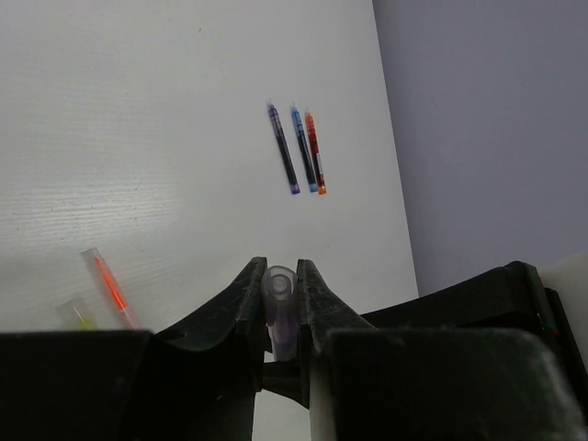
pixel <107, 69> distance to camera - 29.6 cm
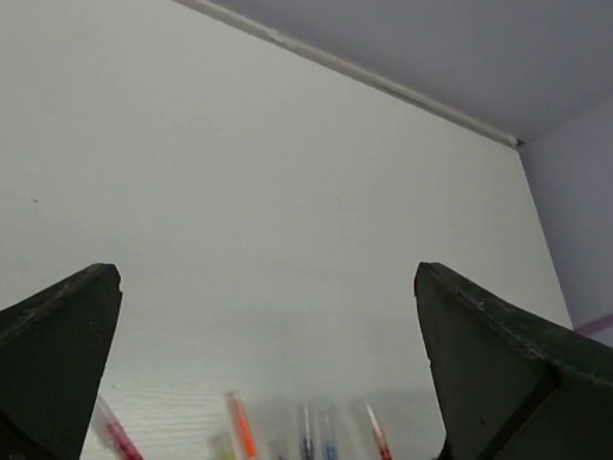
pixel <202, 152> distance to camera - 51.5 cm
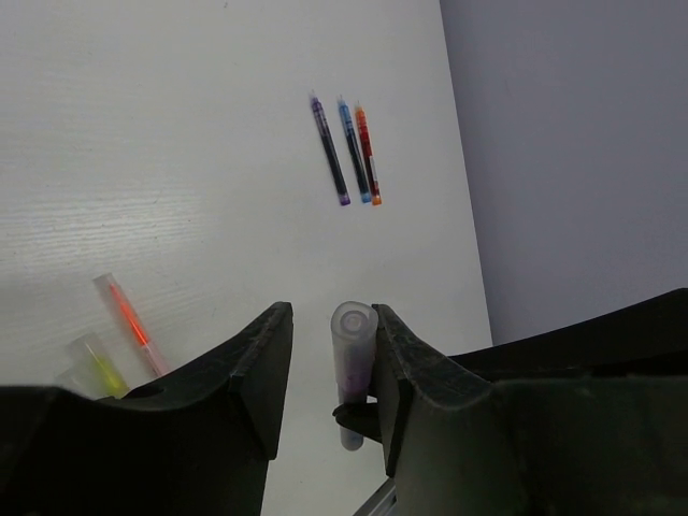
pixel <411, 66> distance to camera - 59.8 cm
